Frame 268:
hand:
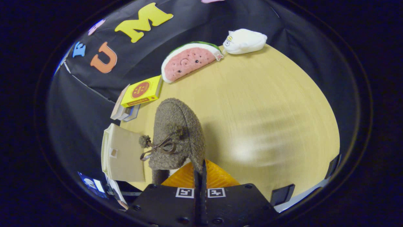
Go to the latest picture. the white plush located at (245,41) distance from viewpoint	0.278 m.
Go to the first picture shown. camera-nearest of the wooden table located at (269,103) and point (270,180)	Point (270,180).
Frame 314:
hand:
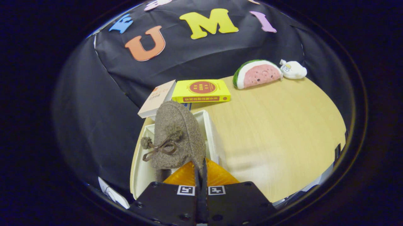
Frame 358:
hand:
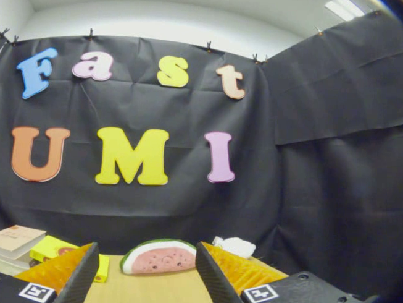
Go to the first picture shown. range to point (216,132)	0.278 m.
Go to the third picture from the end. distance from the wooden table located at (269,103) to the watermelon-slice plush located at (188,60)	0.361 m.
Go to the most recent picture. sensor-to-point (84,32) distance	0.961 m.
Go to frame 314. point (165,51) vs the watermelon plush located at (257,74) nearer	The watermelon plush located at (257,74).
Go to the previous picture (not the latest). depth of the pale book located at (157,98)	0.480 m.
